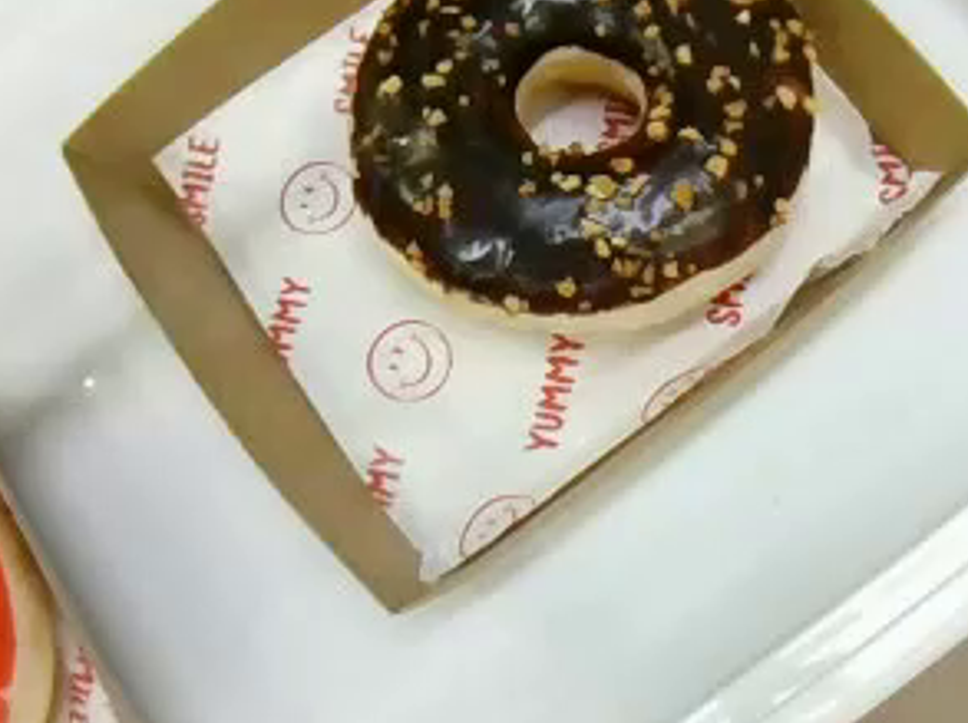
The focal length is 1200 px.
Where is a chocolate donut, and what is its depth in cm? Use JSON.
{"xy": [635, 8], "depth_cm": 21.7}
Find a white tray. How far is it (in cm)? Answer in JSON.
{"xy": [781, 556], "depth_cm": 22.8}
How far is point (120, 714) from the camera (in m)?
0.232
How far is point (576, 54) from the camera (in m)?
0.227
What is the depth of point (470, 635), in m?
0.240
